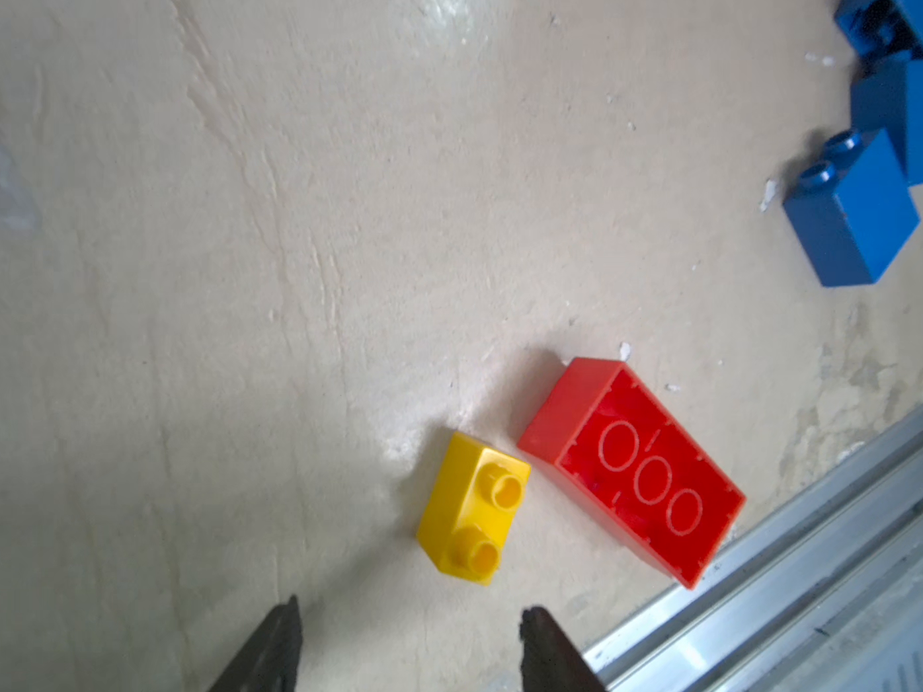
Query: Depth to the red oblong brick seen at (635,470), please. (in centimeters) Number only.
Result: 12.1
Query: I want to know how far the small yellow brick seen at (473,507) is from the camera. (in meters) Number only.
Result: 0.112
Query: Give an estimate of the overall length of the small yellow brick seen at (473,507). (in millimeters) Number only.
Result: 32
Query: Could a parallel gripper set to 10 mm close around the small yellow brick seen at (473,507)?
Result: No
